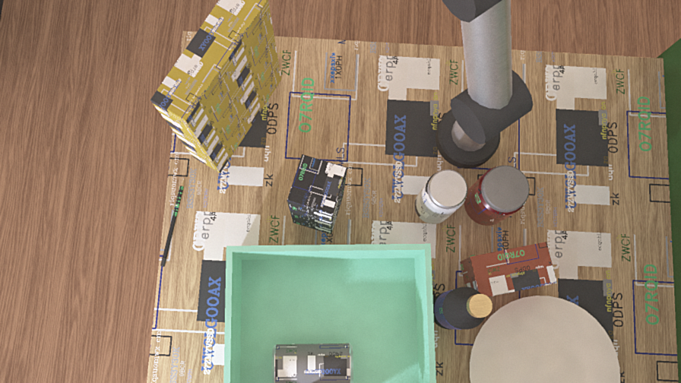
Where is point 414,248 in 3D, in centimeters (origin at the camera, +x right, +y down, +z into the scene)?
(10.9, 8.4, 100.4)

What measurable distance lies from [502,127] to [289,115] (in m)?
0.375

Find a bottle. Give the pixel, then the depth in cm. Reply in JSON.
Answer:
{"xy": [460, 308], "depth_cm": 92.9}

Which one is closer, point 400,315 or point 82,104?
point 400,315

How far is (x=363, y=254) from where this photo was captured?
3.487ft

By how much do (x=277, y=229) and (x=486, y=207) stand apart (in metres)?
0.342

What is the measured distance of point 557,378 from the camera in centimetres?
108.5

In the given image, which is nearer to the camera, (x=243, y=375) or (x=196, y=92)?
(x=196, y=92)

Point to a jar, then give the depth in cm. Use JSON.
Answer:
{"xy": [441, 196], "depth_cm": 99.3}

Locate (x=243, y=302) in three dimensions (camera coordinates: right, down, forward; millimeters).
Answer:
(-156, 178, 1098)

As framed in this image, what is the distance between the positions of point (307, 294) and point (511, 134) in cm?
43.9

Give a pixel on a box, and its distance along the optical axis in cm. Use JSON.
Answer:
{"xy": [221, 80], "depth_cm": 89.6}

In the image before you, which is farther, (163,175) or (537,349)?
(163,175)

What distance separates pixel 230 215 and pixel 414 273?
31.8cm

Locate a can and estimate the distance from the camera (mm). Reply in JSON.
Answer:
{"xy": [312, 363], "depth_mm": 1018}

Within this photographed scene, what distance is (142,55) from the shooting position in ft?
5.966

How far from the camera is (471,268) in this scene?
1.047 meters

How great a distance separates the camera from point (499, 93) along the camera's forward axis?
3.018 feet

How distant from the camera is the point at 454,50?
119.6cm

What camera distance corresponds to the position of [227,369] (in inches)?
37.94

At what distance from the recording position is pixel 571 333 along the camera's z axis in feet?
3.599
